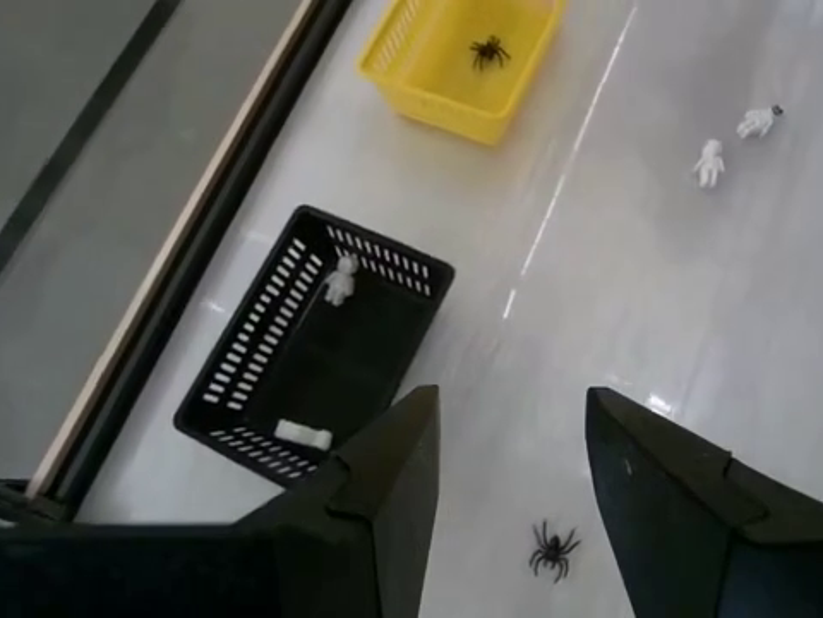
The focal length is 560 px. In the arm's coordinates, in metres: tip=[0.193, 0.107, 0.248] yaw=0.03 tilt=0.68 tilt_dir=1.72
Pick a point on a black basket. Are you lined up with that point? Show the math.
Black basket: at (309, 361)
Where the gripper would land if it went straight down: (521, 474)
Offset right in the image ≈ -0.141 m
Offset up in the image ≈ 0.074 m
Image right, in the arm's axes = (cos(yaw), sin(yaw)) = (cos(0.03), sin(0.03)) = (1.000, 0.030)
Image up, in the arm's axes = (-sin(yaw), cos(yaw)) = (-0.030, 1.000)
Move = offset right × image right + offset up × image up = -0.141 × (1.000, 0.030) + 0.074 × (-0.030, 1.000) = (-0.143, 0.070) m
New position = tip + move = (0.193, 0.107) + (-0.143, 0.070) = (0.050, 0.177) m
Distance to move = √((-0.143)² + 0.070²) = 0.159 m
Lined up (within 0.02 m)? 0.159 ≥ 0.02, so no
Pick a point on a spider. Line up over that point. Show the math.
Spider: at (552, 550)
Where the gripper would land if it went straight down: (521, 474)
Offset right in the image ≈ 0.018 m
Offset up in the image ≈ -0.045 m
Image right, in the arm's axes = (cos(yaw), sin(yaw)) = (cos(0.03), sin(0.03)) = (1.000, 0.030)
Image up, in the arm's axes = (-sin(yaw), cos(yaw)) = (-0.030, 1.000)
Move = offset right × image right + offset up × image up = 0.018 × (1.000, 0.030) + (-0.045) × (-0.030, 1.000) = (0.019, -0.044) m
New position = tip + move = (0.193, 0.107) + (0.019, -0.044) = (0.212, 0.063) m
Distance to move = √(0.019² + (-0.044)²) = 0.048 m
Lined up to begin with (within 0.02 m)? 0.048 ≥ 0.02, so no
